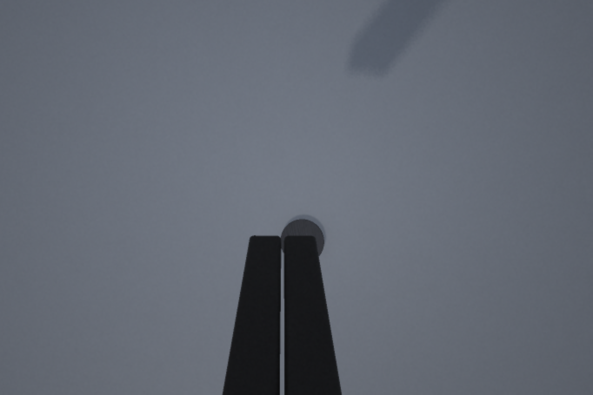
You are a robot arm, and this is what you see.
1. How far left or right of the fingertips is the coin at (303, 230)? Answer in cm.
1.1 cm right.
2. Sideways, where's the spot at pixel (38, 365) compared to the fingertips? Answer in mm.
131 mm left.
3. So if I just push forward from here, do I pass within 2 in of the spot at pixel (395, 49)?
No.
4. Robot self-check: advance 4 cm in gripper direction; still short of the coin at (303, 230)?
Yes.
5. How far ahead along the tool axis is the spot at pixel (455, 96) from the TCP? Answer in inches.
Roughly 3.4 in.
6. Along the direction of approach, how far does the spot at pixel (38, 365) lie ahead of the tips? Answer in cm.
Roughly 4.6 cm.
